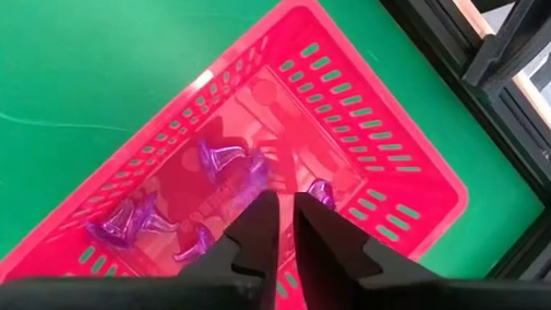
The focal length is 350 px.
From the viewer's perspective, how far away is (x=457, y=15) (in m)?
0.186

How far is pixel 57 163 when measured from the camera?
6.25 inches

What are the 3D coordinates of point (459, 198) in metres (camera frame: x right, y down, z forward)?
(0.072, 0.017, 0.145)

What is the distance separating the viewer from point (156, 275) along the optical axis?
0.174 m

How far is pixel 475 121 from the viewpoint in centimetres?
21.7

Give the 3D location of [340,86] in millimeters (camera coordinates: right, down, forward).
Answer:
(28, -29, 152)

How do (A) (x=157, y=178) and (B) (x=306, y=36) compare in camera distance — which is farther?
(A) (x=157, y=178)

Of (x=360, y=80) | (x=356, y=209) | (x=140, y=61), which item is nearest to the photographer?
(x=360, y=80)

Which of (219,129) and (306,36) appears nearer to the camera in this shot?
(306,36)

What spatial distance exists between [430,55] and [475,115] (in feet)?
0.154

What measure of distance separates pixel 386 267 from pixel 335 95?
109 millimetres

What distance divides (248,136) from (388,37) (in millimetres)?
96

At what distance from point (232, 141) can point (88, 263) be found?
0.295ft

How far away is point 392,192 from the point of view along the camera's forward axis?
178 mm

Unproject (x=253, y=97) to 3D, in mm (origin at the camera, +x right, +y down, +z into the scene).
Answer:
(-11, -29, 180)

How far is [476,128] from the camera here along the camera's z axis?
8.58 inches

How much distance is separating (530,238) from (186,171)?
21.4 cm

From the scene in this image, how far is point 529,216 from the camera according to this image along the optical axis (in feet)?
0.761

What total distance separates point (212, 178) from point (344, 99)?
0.075 m

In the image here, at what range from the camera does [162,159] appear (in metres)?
0.170

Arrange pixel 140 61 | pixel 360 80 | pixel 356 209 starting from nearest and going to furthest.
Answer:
pixel 360 80, pixel 140 61, pixel 356 209

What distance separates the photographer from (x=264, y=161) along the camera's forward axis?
0.184 metres

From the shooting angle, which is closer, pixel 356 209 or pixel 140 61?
pixel 140 61
